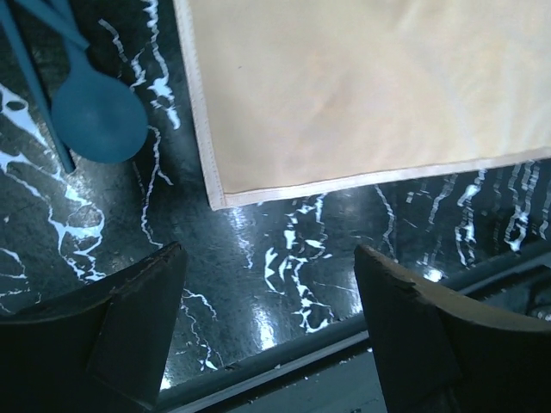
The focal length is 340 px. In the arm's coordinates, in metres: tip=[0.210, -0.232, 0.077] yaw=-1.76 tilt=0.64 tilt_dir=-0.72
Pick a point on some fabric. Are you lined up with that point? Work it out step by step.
Fabric: pixel (320, 95)
Going straight down, the gripper lands at: (235, 208)
Gap right in the picture ≈ 0.054 m
Gap up in the picture ≈ 0.067 m
Picture right, in the arm's axes = (cos(yaw), sin(yaw)) = (cos(-1.76), sin(-1.76)) = (-0.188, -0.982)
Picture up, in the arm's axes = (-sin(yaw), cos(yaw)) = (0.982, -0.188)
Move = gap right * picture right + gap up * picture up = 0.054 * (-0.188, -0.982) + 0.067 * (0.982, -0.188) = (0.056, -0.066) m
Goal = tip + move = (0.210, -0.232) + (0.056, -0.066) = (0.266, -0.298) m
Length of the move = sqrt(0.056^2 + (-0.066)^2) = 0.087 m
Lined up (within 0.02 m)? 0.087 >= 0.02, so no
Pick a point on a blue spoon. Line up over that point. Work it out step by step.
Blue spoon: pixel (98, 116)
Going straight down, the gripper lands at: (235, 208)
Gap right in the picture ≈ -0.068 m
Gap up in the picture ≈ 0.057 m
Picture right, in the arm's axes = (cos(yaw), sin(yaw)) = (cos(-1.76), sin(-1.76)) = (-0.188, -0.982)
Picture up, in the arm's axes = (-sin(yaw), cos(yaw)) = (0.982, -0.188)
Move = gap right * picture right + gap up * picture up = -0.068 * (-0.188, -0.982) + 0.057 * (0.982, -0.188) = (0.069, 0.056) m
Goal = tip + move = (0.210, -0.232) + (0.069, 0.056) = (0.279, -0.176) m
Length of the move = sqrt(0.069^2 + 0.056^2) = 0.089 m
Already lined up (within 0.02 m)? 0.089 >= 0.02, so no
